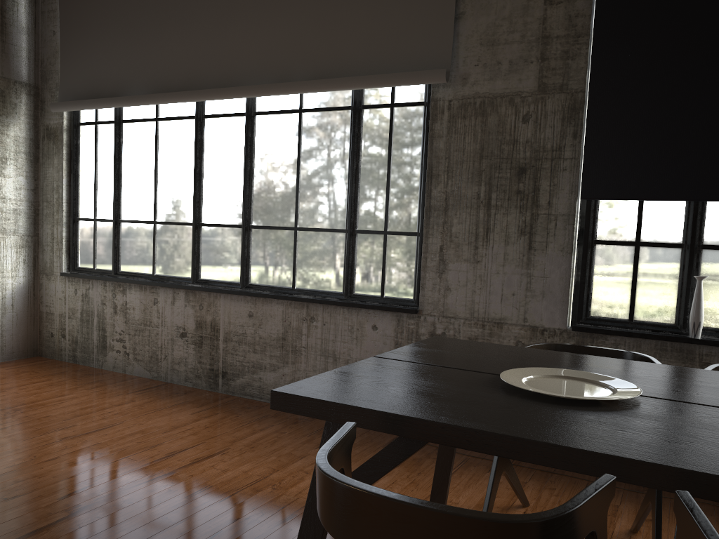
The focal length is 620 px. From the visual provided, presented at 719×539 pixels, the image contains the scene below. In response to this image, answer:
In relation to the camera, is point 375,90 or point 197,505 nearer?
point 197,505

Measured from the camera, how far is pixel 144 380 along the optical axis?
6312 millimetres

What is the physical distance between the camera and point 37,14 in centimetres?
683

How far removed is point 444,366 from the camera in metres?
2.74

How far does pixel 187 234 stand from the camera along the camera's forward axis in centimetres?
617

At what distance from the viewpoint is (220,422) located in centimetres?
505

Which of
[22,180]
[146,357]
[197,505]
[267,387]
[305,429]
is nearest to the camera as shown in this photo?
[197,505]

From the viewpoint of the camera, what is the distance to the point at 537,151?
4.47 m

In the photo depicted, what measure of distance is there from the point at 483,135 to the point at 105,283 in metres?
4.26

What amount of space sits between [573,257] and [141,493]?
3227mm

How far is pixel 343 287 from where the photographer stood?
5365mm

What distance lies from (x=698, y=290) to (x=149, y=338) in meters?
4.94

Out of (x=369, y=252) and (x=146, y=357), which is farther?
(x=146, y=357)

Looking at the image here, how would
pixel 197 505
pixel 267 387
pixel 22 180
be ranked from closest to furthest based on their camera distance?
pixel 197 505 < pixel 267 387 < pixel 22 180

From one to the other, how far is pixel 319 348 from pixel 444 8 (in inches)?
114

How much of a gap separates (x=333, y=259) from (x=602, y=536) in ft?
13.4

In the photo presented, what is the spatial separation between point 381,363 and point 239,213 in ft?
11.5

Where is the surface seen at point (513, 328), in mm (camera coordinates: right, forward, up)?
(1143, 4614, -286)

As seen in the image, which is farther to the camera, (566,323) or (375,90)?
(375,90)

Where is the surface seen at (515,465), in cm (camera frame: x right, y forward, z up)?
(110, 438, -124)

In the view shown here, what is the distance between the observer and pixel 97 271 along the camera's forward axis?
22.3 ft

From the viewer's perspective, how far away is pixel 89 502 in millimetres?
3483

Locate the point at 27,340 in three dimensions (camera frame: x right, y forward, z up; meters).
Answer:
(-3.76, 7.04, -0.57)
